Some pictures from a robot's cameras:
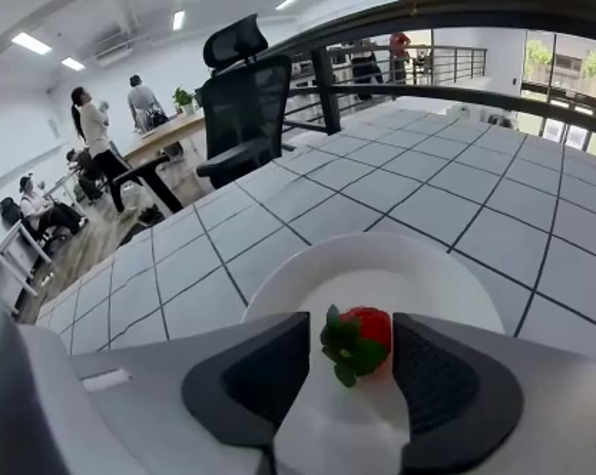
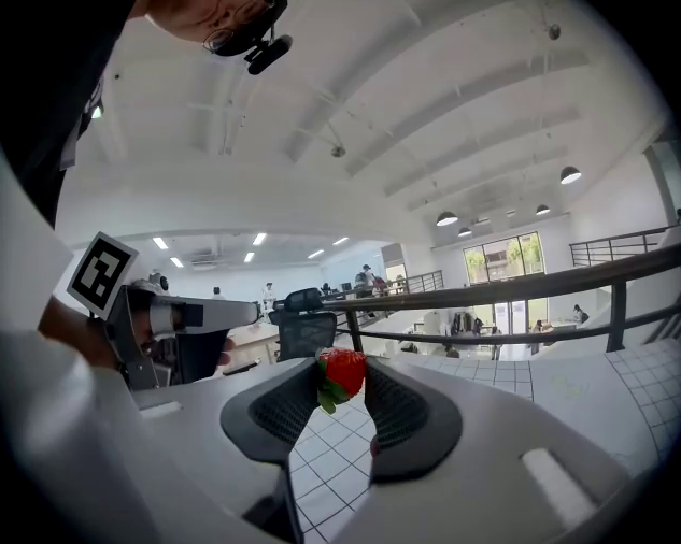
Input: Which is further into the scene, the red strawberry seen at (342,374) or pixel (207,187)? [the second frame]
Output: pixel (207,187)
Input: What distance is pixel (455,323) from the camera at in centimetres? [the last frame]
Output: 498.4 cm
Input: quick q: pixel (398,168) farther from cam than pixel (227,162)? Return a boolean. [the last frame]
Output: true
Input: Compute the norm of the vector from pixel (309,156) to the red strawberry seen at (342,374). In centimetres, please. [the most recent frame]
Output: 336.3 cm
